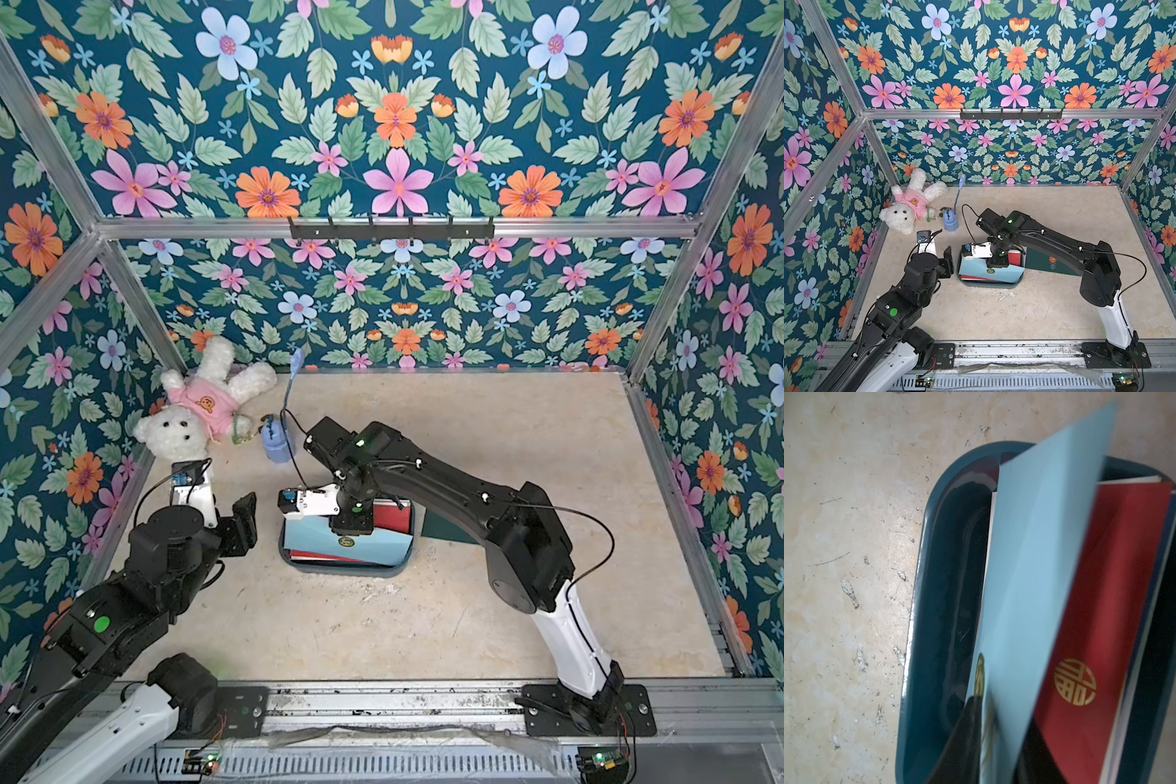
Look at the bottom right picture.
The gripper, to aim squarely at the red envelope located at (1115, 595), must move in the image up.
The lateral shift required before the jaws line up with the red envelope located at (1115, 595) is 62 mm right.
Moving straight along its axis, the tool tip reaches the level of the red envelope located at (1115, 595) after 34 mm.
